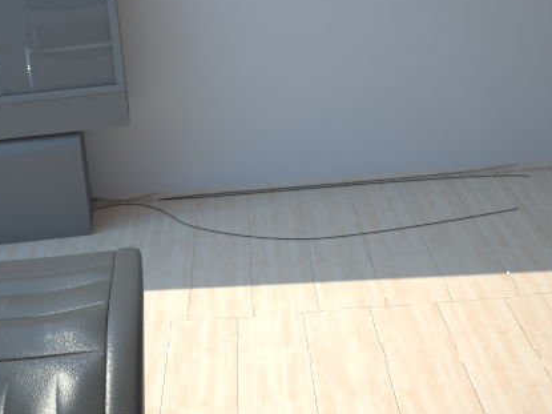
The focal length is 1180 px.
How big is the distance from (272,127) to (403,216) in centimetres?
86

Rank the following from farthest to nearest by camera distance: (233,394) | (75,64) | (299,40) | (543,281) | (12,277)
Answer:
1. (299,40)
2. (75,64)
3. (543,281)
4. (233,394)
5. (12,277)

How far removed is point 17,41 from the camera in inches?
208

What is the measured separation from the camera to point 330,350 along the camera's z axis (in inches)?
162

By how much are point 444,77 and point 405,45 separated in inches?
10.1

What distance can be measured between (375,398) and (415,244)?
1.43 m

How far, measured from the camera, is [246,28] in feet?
18.8

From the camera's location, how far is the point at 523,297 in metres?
4.46

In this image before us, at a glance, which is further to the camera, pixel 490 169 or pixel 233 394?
pixel 490 169

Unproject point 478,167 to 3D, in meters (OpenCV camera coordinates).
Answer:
(1.01, -0.20, 5.99)

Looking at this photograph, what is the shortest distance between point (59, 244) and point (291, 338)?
1.62 metres

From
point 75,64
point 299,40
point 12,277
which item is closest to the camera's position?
point 12,277

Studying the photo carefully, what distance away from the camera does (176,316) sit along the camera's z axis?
4511 mm

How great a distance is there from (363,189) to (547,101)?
99cm

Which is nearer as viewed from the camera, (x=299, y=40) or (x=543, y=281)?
(x=543, y=281)

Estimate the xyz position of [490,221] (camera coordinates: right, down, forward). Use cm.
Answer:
(94, 7, 530)

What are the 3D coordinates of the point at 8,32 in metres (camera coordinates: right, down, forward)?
(-1.20, -0.78, 5.26)

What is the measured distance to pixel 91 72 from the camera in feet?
17.6

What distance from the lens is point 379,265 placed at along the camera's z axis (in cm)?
487

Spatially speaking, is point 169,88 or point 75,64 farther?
point 169,88

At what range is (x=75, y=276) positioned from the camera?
9.87 ft

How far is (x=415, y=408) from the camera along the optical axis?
3.68 metres

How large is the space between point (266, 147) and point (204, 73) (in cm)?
48
